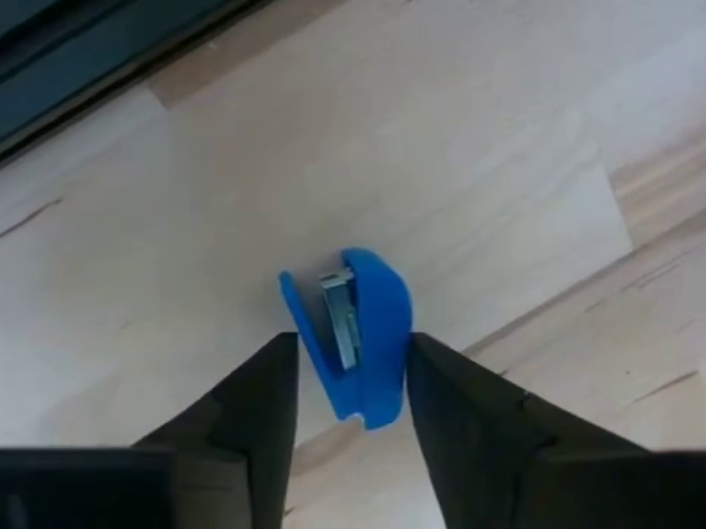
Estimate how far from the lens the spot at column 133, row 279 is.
The camera is 10.4cm from the spot at column 133, row 279.
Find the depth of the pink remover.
I don't see a pink remover.
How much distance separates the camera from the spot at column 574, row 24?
The camera is 11.2cm from the spot at column 574, row 24.
